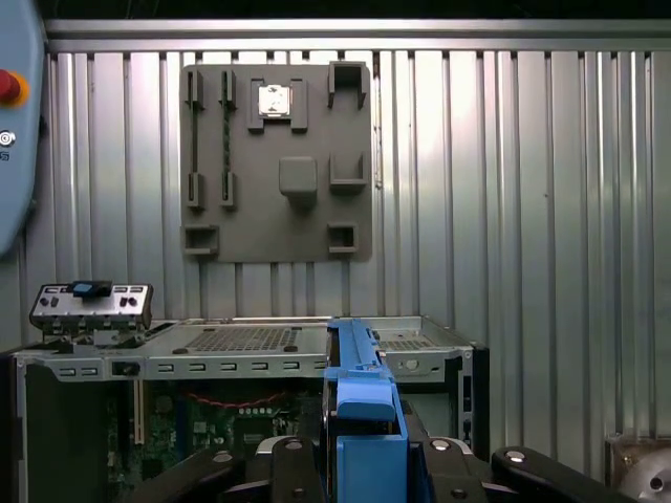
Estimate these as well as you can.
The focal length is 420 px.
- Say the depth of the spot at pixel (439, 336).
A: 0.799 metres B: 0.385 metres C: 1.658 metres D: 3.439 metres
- B
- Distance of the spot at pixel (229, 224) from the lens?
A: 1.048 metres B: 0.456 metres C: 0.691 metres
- B
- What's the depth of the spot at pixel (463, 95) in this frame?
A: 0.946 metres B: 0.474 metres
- B
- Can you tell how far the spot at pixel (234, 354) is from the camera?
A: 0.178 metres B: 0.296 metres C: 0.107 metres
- B
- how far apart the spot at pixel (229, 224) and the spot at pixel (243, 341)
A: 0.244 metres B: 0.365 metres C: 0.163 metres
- C
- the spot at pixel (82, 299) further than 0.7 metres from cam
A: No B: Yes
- A
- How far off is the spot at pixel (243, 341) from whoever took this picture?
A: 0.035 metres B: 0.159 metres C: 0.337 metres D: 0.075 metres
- C
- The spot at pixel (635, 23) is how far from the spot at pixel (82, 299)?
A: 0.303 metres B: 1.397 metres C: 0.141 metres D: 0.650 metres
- D
